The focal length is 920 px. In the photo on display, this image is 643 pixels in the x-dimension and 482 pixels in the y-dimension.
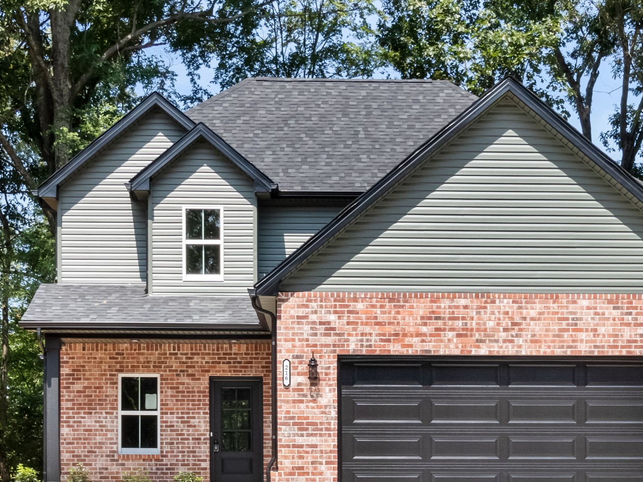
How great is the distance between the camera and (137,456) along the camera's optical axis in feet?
57.9

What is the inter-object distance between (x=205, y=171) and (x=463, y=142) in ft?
18.9

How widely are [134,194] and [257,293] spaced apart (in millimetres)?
5225

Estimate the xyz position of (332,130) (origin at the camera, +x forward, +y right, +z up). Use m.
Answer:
(20.63, 0.26, 2.47)

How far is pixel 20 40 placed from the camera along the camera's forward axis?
28.5 meters

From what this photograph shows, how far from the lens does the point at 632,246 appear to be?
14.7 m

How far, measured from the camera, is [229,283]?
1839 centimetres

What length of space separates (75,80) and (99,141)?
38.6ft

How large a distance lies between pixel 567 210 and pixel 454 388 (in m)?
3.45

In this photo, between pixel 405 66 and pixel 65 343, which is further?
pixel 405 66

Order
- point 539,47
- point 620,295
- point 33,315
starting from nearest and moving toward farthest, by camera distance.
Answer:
point 620,295, point 33,315, point 539,47

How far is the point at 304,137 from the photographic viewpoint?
20.4 metres

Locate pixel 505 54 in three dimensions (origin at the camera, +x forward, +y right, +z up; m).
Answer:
(28.73, 5.78, 5.86)

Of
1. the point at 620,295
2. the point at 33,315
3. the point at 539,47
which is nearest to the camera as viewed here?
the point at 620,295

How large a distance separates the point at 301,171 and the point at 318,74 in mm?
13378

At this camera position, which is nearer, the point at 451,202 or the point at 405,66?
the point at 451,202

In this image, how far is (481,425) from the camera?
581 inches

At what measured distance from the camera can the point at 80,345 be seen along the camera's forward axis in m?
18.0

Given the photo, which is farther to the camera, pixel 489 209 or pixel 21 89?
pixel 21 89

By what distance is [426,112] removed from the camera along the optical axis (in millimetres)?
21231

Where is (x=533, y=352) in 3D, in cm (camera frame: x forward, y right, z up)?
(1467, 343, -182)

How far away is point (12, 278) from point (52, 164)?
427 cm

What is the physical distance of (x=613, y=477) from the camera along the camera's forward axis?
1465 cm
